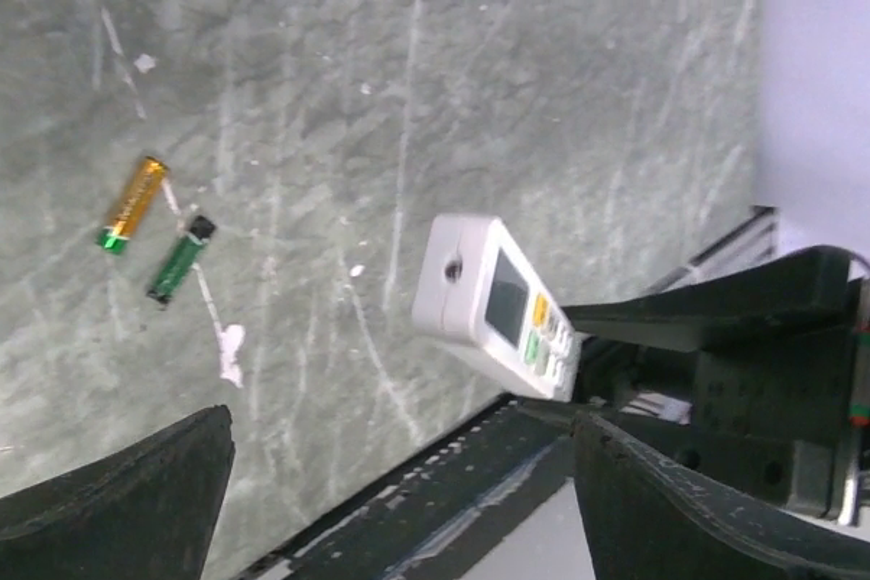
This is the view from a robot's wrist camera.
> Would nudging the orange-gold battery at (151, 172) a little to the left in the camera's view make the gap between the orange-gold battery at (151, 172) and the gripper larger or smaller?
Larger.
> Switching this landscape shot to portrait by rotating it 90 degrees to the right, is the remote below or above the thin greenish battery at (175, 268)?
Below.
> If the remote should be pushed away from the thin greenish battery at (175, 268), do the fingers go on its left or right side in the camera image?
Left.
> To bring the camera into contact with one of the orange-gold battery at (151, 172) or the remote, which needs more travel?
The orange-gold battery.
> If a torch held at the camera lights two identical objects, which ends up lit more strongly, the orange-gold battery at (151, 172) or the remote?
The remote.
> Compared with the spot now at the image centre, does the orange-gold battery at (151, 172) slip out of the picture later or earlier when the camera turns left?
Later.
